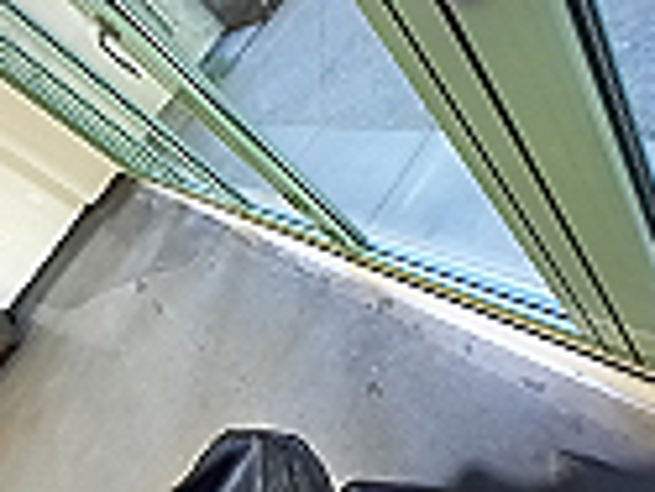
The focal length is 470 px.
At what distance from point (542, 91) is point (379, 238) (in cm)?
115.9

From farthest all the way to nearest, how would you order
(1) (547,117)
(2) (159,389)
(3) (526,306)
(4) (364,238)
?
1. (2) (159,389)
2. (4) (364,238)
3. (3) (526,306)
4. (1) (547,117)

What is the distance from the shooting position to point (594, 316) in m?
0.917

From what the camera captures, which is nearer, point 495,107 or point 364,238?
point 495,107

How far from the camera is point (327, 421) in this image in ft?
4.802

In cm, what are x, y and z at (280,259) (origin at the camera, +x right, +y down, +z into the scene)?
(-21.1, 6.0, 214.3)

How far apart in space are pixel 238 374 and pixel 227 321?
31.2 centimetres

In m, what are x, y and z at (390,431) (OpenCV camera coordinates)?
(0.175, 0.518, 1.310)

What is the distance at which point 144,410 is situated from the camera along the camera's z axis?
213.5 cm

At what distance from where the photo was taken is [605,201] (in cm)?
59.2

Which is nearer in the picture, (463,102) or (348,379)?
(463,102)

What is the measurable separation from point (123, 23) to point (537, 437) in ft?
4.424

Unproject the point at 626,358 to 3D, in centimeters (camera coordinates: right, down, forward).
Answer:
(64.3, 24.3, 100.2)

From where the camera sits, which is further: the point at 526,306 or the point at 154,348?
the point at 154,348

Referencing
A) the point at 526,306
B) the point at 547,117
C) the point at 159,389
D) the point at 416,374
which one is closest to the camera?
the point at 547,117

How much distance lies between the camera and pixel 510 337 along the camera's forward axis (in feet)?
4.077

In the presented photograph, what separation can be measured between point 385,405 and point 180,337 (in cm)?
126.9

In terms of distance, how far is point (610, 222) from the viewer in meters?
0.625

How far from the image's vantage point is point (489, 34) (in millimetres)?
458

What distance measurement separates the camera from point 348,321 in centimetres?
165.2

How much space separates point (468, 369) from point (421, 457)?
262 millimetres

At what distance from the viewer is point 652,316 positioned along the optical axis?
0.786 meters

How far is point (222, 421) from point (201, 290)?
825 mm
